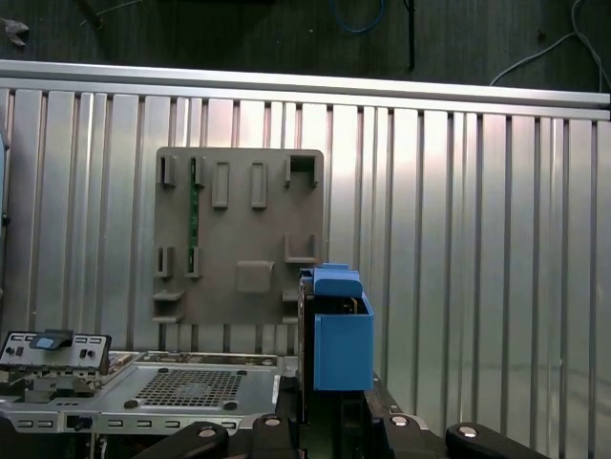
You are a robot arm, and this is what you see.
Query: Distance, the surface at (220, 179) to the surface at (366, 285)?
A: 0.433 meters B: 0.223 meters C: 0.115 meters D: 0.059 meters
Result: B
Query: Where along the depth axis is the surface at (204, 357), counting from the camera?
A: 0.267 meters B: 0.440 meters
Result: B
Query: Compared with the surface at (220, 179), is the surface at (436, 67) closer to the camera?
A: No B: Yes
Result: A
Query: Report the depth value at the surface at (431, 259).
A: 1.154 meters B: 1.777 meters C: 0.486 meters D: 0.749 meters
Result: C
